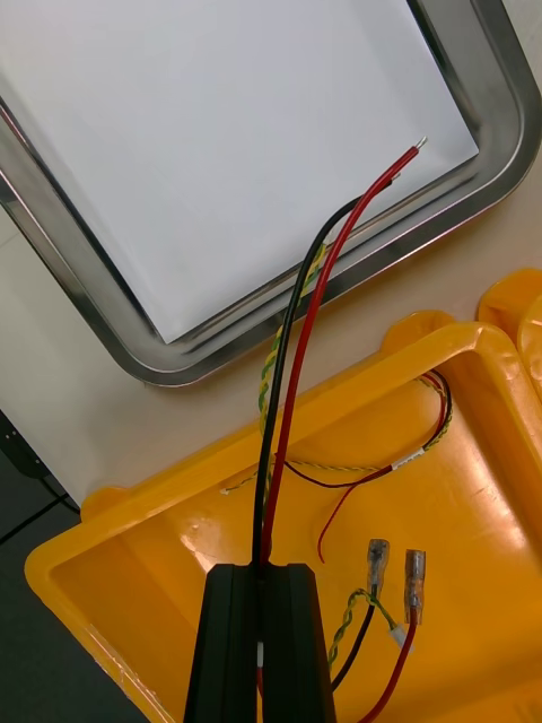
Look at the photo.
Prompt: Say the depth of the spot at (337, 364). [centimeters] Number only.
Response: 28.7

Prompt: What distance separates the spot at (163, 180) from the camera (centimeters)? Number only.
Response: 25.6

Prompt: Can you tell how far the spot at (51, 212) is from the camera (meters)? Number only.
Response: 0.249

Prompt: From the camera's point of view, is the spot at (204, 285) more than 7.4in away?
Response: yes

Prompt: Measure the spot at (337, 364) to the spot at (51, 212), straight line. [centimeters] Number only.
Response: 19.1

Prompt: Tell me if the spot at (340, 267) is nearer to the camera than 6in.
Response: no

